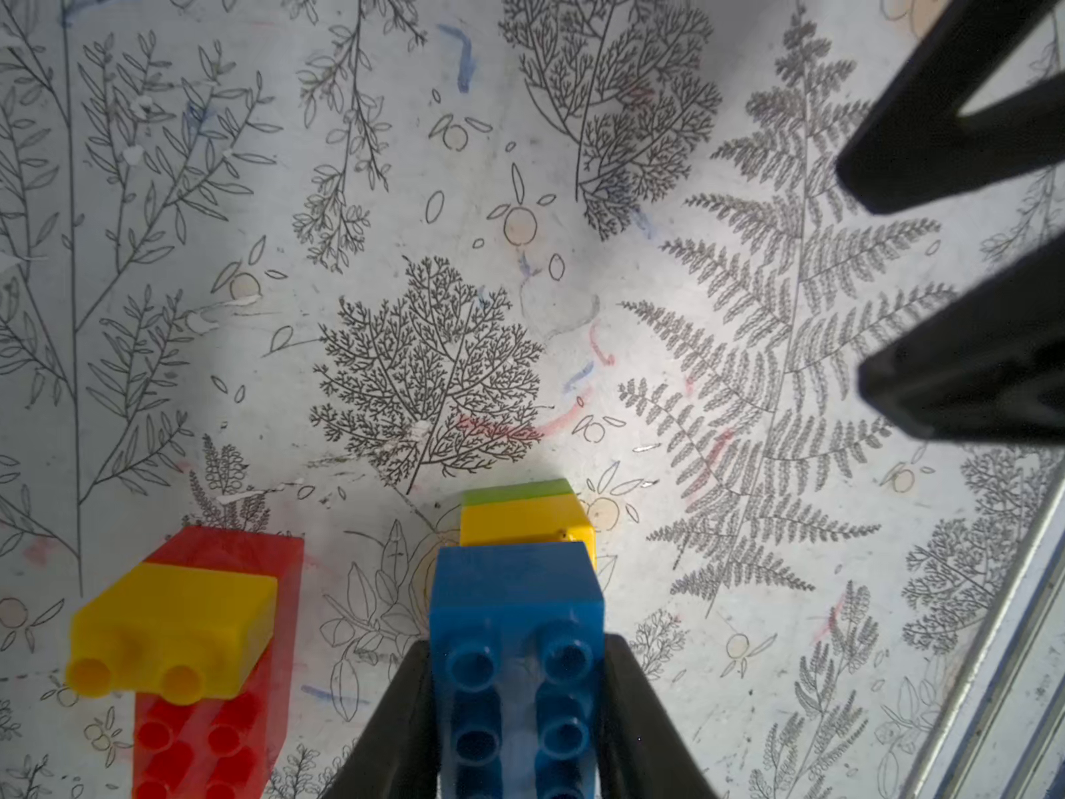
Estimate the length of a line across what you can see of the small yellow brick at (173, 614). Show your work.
Actual span: about 2.6 cm
Endpoints: (165, 698), (178, 567)
Apparent span = sqrt((178 - 165)^2 + (698 - 567)^2) = 132 px
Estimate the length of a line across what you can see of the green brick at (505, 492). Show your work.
Actual span: about 3.1 cm
Endpoints: (462, 498), (569, 485)
Apparent span = sqrt((569 - 462)^2 + (498 - 485)^2) = 108 px
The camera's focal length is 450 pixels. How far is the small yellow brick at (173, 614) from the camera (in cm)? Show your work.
Depth = focal length * actual span / apparent span = 450 * 2.6 / 132 = 8.9 cm
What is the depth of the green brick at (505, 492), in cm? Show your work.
Depth = focal length * actual span / apparent span = 450 * 3.1 / 108 = 12.9 cm
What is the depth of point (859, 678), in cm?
15.8
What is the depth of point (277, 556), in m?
0.119
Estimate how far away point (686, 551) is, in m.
0.142
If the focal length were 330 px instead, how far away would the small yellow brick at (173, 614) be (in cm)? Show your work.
Depth = focal length * actual span / apparent span = 330 * 2.6 / 132 = 6.5 cm
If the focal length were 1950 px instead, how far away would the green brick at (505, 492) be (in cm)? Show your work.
Depth = focal length * actual span / apparent span = 1950 * 3.1 / 108 = 56.0 cm
